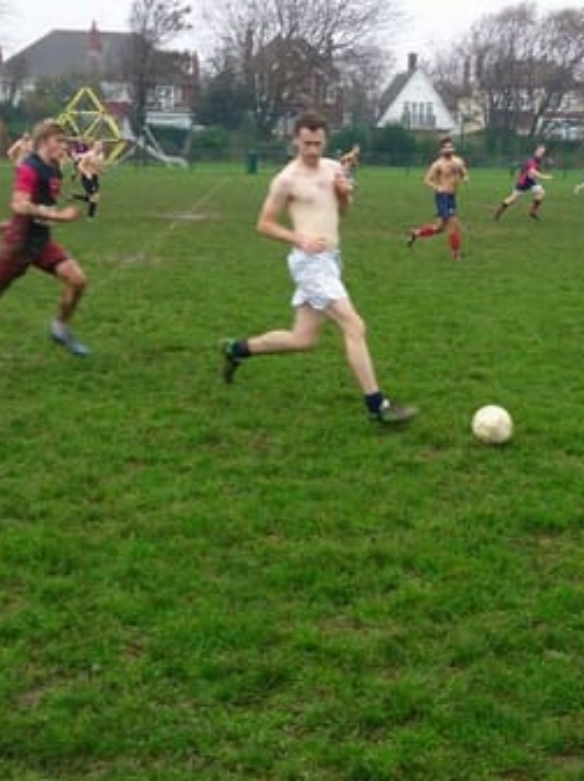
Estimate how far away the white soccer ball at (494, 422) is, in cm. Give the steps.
Edge pixels: (470, 424), (514, 424)
Real size ≈ 26.5 cm
Size in pixels = 514 - 470 = 44 px
Focal length ≈ 1060 px
Distance from the camera = focal length * real size / size in pixels = 1060 * 26.5 / 44 = 638.4 cm
